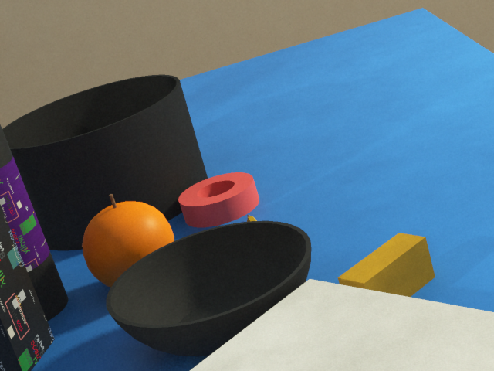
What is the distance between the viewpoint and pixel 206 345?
1.734 ft

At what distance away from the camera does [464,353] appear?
1.391ft

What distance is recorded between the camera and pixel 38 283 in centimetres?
66.6

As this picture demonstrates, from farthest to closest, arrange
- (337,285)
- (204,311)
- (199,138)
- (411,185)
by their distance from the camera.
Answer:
1. (199,138)
2. (411,185)
3. (204,311)
4. (337,285)

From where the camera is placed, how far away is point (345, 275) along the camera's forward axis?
54.8cm

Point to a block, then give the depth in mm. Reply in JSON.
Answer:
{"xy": [394, 267], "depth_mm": 548}

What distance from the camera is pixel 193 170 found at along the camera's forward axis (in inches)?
32.06

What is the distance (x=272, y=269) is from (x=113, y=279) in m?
0.12

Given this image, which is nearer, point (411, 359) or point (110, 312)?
point (411, 359)

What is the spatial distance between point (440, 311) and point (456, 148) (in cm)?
31.8

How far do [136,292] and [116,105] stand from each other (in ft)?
1.12

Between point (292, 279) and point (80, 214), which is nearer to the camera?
point (292, 279)

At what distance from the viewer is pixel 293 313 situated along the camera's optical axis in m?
0.50

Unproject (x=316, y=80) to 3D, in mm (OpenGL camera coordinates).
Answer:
(79, 118, -1073)

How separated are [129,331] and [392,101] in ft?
1.52

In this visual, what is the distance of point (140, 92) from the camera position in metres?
0.90

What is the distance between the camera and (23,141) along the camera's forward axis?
87.1 centimetres

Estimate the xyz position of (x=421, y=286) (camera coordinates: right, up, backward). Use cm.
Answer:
(10.5, -6.0, -56.6)
